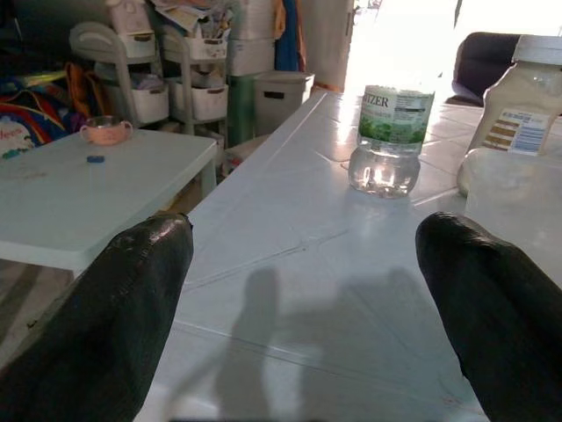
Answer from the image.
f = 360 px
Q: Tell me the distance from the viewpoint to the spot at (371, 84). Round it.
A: 0.30 m.
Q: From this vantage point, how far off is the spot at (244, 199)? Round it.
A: 0.31 m.
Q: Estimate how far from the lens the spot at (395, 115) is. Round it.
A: 0.30 m.
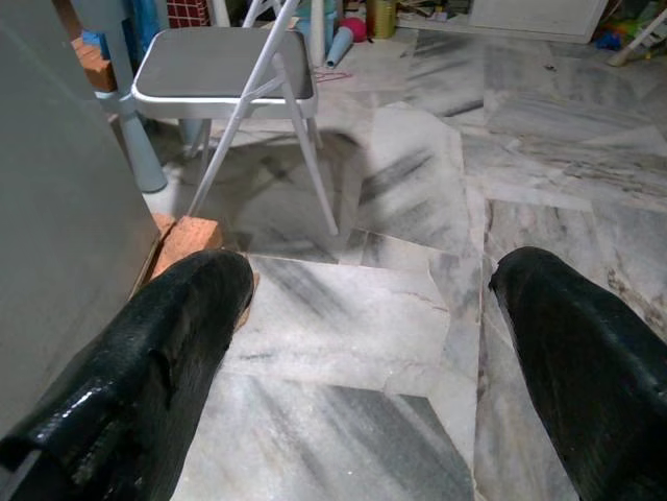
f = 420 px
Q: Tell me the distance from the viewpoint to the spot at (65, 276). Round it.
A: 0.57 m.
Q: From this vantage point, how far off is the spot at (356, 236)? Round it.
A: 1.09 m.
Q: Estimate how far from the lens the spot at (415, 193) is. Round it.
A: 1.21 m.
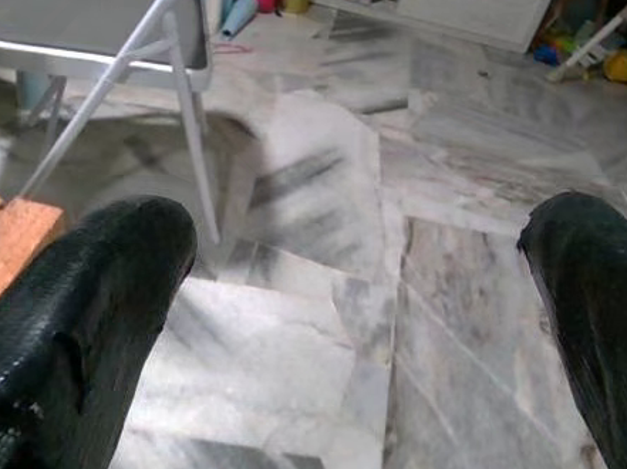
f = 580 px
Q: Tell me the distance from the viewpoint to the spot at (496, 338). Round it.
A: 1.14 m.
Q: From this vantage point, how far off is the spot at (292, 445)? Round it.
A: 0.91 m.
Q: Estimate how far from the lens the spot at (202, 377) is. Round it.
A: 0.95 m.
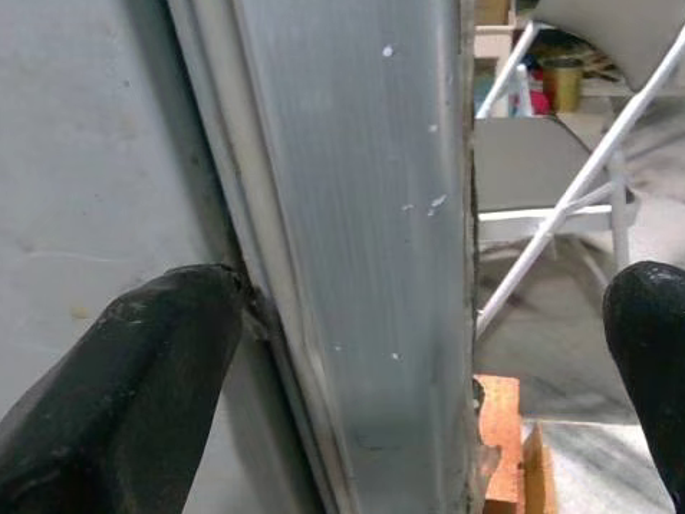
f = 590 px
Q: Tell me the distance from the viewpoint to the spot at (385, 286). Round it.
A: 0.10 m.
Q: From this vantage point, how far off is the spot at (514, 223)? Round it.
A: 0.82 m.
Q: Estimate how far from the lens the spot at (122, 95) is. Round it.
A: 0.08 m.
